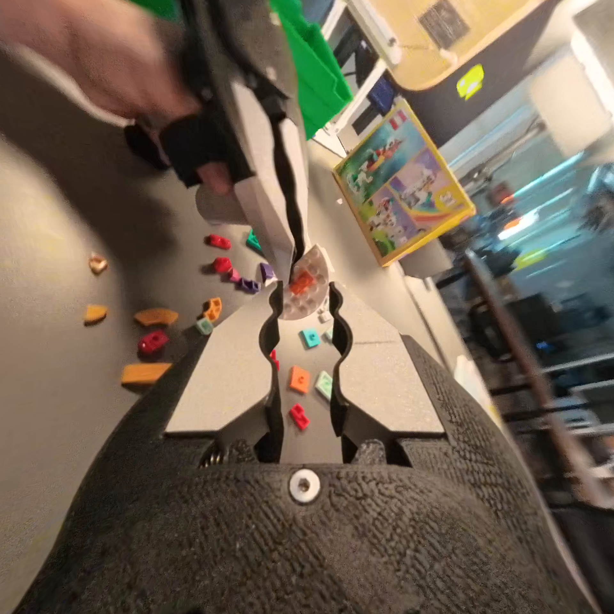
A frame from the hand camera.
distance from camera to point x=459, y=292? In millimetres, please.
4411 millimetres
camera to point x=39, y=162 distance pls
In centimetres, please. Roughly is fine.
14 centimetres
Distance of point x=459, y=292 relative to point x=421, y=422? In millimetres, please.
5064 millimetres
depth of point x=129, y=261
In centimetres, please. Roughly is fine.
15 centimetres
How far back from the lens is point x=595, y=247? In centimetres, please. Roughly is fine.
435 centimetres
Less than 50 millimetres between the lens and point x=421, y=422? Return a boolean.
false
